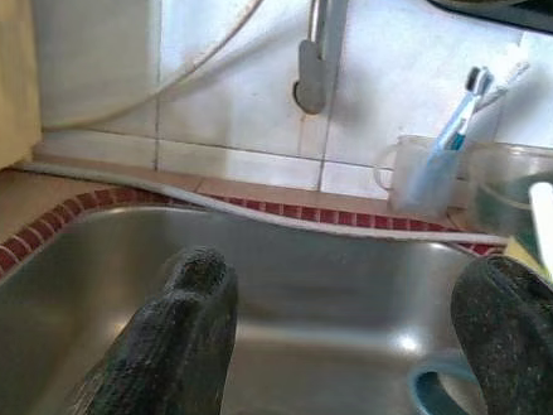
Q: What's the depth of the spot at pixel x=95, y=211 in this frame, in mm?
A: 490 mm
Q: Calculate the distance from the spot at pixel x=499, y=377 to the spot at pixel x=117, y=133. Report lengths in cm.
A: 56 cm
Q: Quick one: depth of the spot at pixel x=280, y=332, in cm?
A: 56 cm
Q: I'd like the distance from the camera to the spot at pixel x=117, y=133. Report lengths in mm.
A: 591 mm
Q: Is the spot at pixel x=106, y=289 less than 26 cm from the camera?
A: no
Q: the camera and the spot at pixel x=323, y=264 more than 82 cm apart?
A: no
